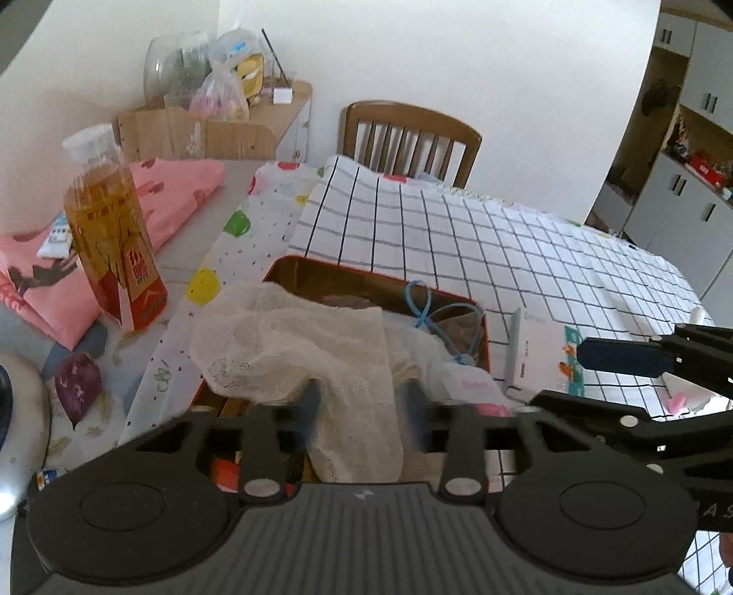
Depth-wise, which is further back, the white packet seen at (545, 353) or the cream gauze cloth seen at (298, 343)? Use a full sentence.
Between the white packet seen at (545, 353) and the cream gauze cloth seen at (298, 343), the one lying at greater depth is the white packet.

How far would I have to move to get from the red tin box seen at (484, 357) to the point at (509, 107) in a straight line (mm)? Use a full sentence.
Going straight from the red tin box seen at (484, 357) to the point at (509, 107) covers 1201 millimetres.

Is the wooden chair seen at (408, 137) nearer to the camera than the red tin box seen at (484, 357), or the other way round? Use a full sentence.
Comparing the red tin box seen at (484, 357) with the wooden chair seen at (408, 137), the nearer to the camera is the red tin box.

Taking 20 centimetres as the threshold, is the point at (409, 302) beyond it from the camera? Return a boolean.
True

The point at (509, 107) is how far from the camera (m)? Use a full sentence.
Looking through the camera, the point at (509, 107) is about 1.044 metres away.

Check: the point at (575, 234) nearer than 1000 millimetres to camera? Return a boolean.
True

